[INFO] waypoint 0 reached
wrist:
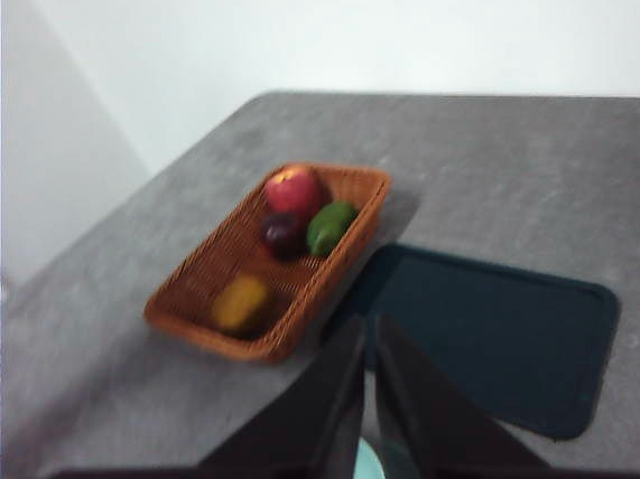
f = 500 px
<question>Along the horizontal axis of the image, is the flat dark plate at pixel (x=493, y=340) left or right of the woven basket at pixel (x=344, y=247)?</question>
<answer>Right.</answer>
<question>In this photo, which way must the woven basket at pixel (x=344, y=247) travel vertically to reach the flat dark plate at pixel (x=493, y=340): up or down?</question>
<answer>Down.</answer>
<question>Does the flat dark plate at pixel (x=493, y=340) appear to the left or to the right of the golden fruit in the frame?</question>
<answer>Right.</answer>
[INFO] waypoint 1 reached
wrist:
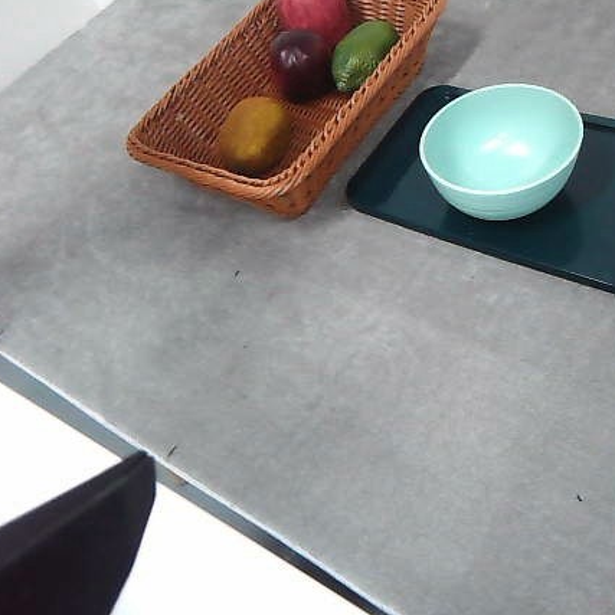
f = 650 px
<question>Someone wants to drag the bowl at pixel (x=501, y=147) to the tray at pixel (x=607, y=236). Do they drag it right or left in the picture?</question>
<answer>Right.</answer>
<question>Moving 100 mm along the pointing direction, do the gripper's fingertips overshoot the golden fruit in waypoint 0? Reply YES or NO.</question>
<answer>NO.</answer>
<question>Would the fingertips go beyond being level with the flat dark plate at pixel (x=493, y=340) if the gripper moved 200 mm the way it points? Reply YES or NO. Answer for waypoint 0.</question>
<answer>NO.</answer>
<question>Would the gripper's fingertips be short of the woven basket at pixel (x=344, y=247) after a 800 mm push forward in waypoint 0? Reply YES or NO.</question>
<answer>NO.</answer>
